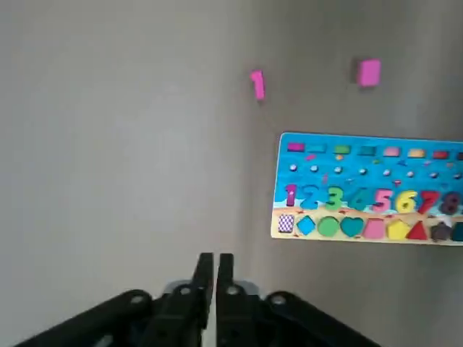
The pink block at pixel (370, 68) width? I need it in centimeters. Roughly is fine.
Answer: Approximately 3 cm.
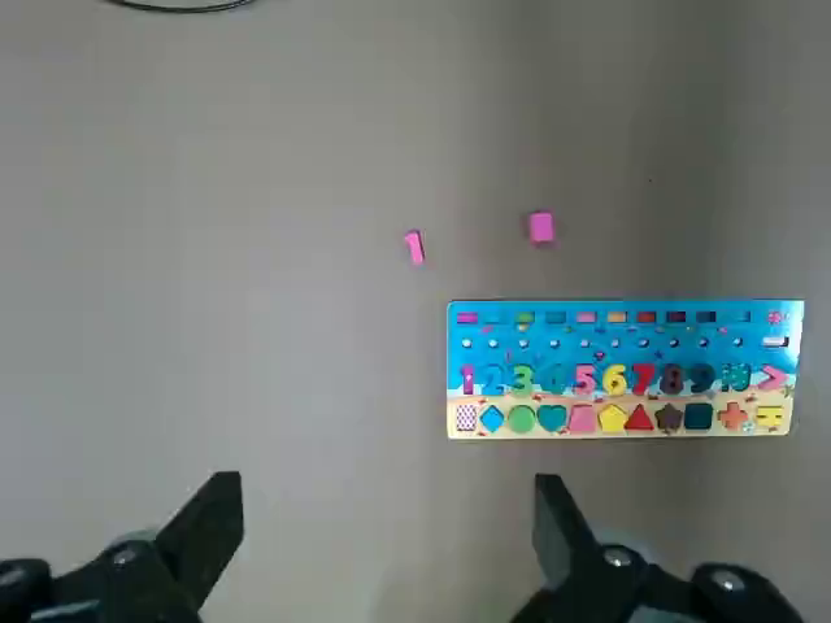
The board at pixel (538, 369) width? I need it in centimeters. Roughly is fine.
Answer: Approximately 18 cm.
